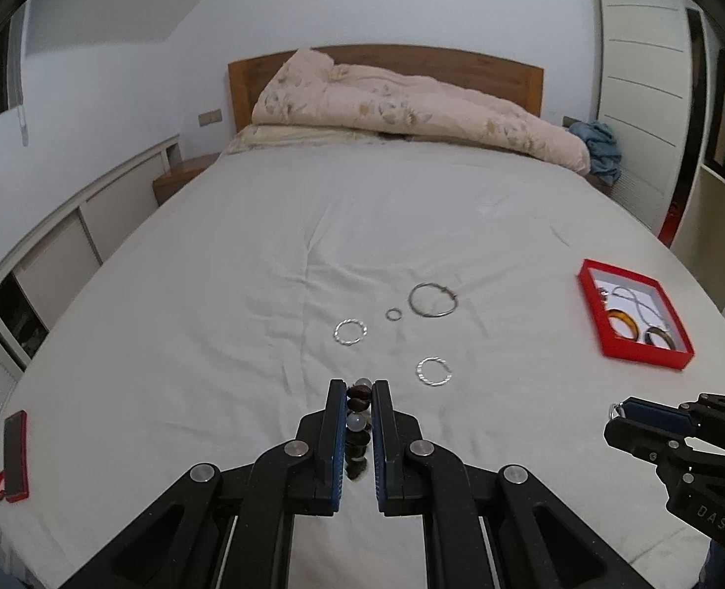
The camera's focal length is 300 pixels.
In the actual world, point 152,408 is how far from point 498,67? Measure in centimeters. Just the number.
203.0

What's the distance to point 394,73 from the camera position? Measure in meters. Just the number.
1.272

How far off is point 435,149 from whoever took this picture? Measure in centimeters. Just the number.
112.6

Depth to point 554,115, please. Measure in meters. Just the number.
1.433

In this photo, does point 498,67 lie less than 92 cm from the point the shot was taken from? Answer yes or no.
No.

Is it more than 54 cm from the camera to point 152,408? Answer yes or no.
No.

